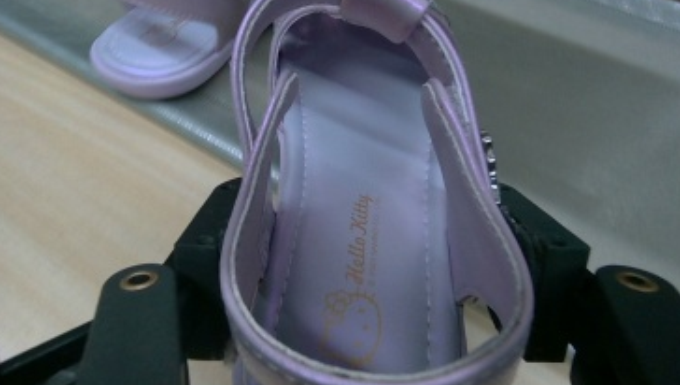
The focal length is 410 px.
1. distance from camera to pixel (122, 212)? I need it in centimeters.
It's roughly 16.2 centimeters from the lens.
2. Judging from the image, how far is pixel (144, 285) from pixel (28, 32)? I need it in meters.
Straight line: 0.212 meters.
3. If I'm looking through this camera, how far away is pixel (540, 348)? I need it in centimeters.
Its depth is about 7.3 centimeters.
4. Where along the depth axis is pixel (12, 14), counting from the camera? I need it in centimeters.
Its depth is about 20.8 centimeters.
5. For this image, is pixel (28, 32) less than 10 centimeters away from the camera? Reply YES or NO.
NO.
